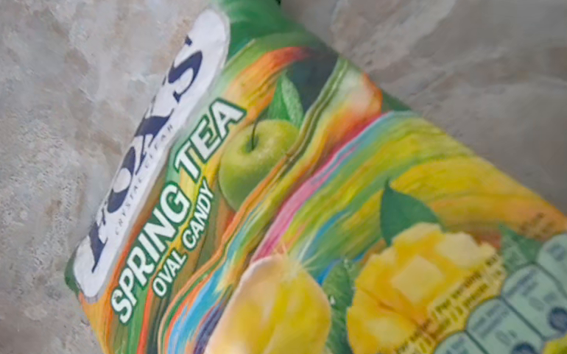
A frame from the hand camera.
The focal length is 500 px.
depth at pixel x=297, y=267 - 4.4 inches
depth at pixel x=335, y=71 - 4.9 inches
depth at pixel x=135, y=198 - 5.9 inches
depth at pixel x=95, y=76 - 8.5 inches
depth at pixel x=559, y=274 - 3.7 inches
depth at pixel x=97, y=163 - 8.4 inches
